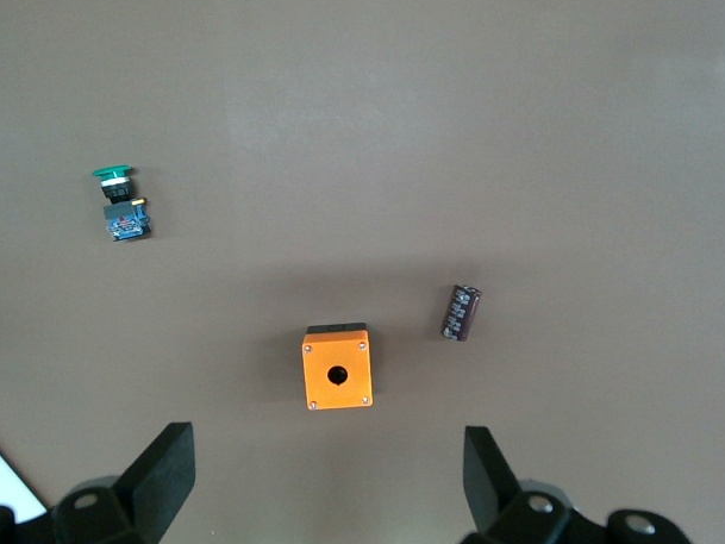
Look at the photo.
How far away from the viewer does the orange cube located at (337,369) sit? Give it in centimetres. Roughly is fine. roughly 52 centimetres
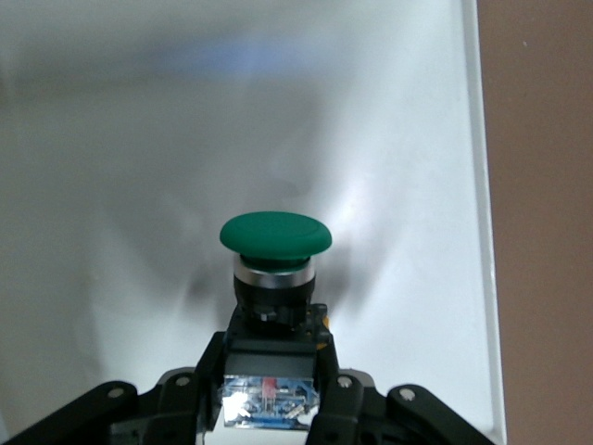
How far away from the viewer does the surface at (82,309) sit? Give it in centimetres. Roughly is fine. roughly 20 centimetres
